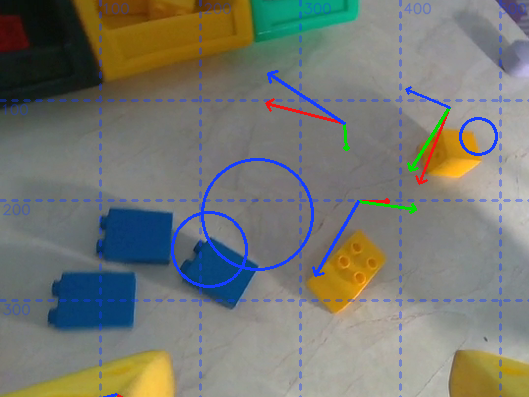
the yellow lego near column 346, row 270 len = 6.0 cm
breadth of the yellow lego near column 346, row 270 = 3.1 cm
